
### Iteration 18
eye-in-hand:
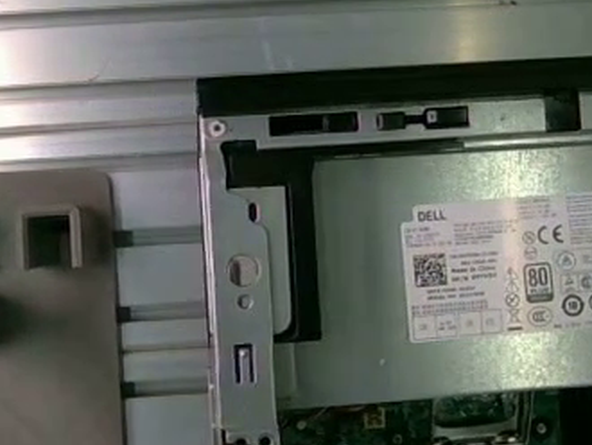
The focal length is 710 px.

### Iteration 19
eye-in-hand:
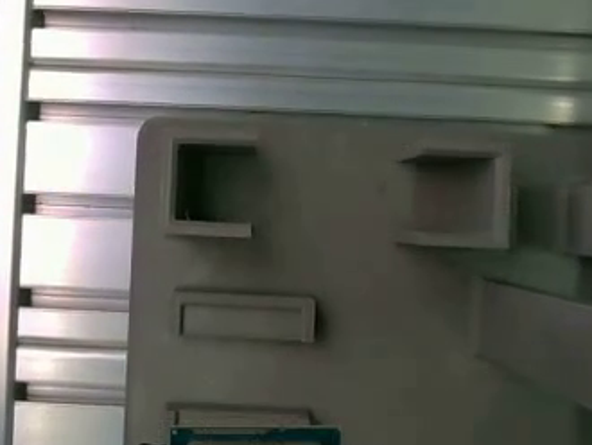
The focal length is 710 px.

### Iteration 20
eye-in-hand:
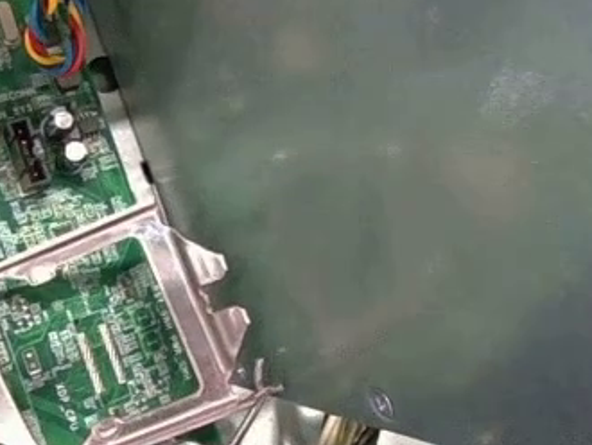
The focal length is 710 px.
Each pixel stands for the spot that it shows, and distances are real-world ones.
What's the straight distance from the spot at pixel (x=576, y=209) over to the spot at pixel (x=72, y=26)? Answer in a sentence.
Taking depth into account, the spot at pixel (x=576, y=209) and the spot at pixel (x=72, y=26) are 109 mm apart.
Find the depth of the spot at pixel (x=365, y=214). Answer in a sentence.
The spot at pixel (x=365, y=214) appears at a camera distance of 108 mm.
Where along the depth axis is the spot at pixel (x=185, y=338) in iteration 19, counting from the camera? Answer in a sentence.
The spot at pixel (x=185, y=338) in iteration 19 sits 291 mm from the camera.
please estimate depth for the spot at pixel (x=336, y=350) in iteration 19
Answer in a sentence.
The distance from the camera to the spot at pixel (x=336, y=350) in iteration 19 comes out to 299 mm.
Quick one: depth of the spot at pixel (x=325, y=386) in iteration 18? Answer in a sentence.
The depth at the spot at pixel (x=325, y=386) in iteration 18 is 223 mm.
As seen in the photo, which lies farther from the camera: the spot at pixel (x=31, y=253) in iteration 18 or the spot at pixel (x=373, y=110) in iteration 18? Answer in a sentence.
Between the spot at pixel (x=31, y=253) in iteration 18 and the spot at pixel (x=373, y=110) in iteration 18, the greater distance from the camera belongs to the spot at pixel (x=31, y=253) in iteration 18.
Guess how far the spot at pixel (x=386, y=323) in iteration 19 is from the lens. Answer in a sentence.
The distance from the camera to the spot at pixel (x=386, y=323) in iteration 19 comes out to 301 mm.
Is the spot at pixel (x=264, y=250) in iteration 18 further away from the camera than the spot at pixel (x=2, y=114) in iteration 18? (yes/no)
No.
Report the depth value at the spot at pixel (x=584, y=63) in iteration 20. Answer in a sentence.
From where the picture was taken, the spot at pixel (x=584, y=63) in iteration 20 is about 69 mm away.
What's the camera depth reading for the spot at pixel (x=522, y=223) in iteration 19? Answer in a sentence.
In camera coordinates, the spot at pixel (x=522, y=223) in iteration 19 has a depth of 308 mm.
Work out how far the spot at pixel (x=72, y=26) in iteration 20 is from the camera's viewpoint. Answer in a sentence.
Looking through the camera, the spot at pixel (x=72, y=26) in iteration 20 is about 143 mm away.
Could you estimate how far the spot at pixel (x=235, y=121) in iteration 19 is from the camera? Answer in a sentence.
The depth at the spot at pixel (x=235, y=121) in iteration 19 is 297 mm.
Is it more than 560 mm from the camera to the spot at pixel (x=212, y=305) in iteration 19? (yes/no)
No.
